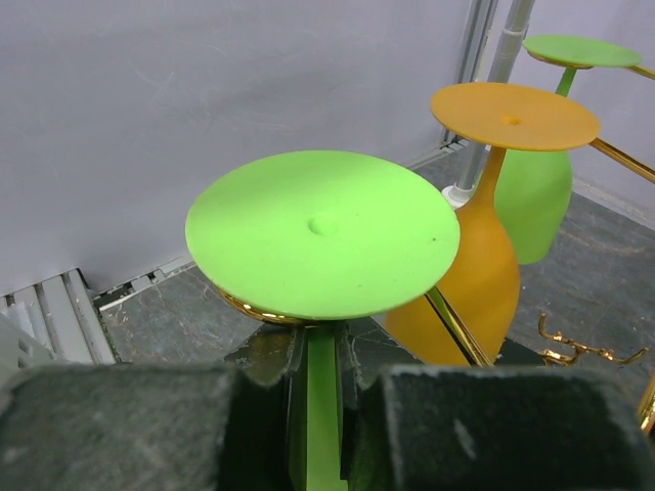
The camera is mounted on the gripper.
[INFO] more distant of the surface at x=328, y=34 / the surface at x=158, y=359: The surface at x=328, y=34.
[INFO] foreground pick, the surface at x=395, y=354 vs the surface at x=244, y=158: The surface at x=395, y=354.
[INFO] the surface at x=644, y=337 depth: 17.7 in.
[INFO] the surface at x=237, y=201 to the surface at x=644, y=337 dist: 20.6 in.
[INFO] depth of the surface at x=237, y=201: 4.5 in.
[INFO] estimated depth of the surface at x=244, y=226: 4.2 in.
